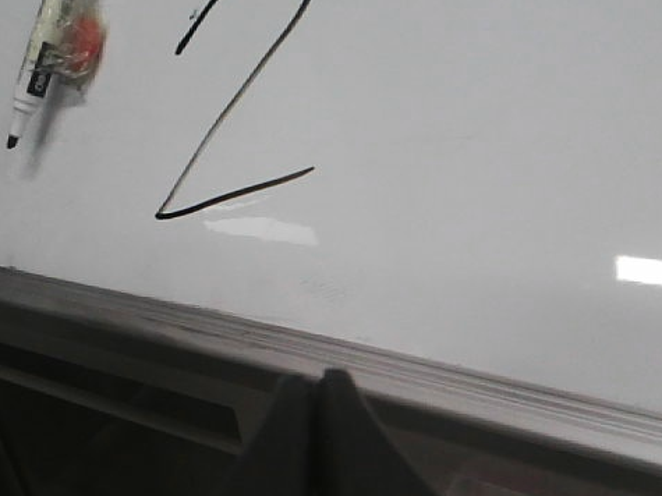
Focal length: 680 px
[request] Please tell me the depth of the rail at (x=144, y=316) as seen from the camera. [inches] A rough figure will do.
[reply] Approximately 13 in
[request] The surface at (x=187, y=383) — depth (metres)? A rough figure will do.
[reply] Approximately 0.34 m
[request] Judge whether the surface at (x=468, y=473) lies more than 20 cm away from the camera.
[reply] Yes
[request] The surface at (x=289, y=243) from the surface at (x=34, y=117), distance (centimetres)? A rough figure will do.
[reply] Approximately 19 cm
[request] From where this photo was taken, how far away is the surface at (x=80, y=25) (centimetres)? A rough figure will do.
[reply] Approximately 36 cm
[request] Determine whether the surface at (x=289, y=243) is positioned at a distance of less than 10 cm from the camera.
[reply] No
